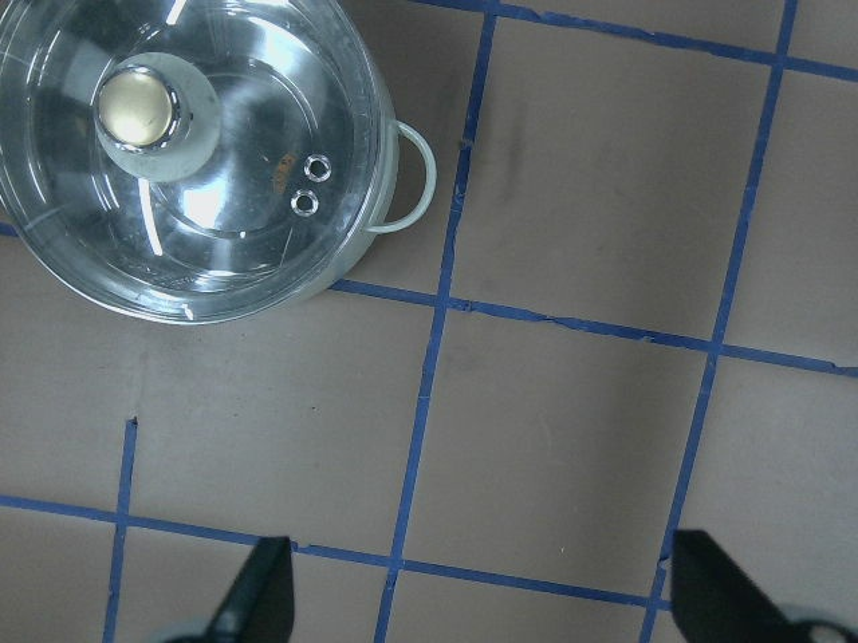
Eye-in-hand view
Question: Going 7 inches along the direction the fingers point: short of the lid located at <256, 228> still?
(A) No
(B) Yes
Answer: B

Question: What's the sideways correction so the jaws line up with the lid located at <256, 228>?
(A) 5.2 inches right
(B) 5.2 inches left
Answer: B

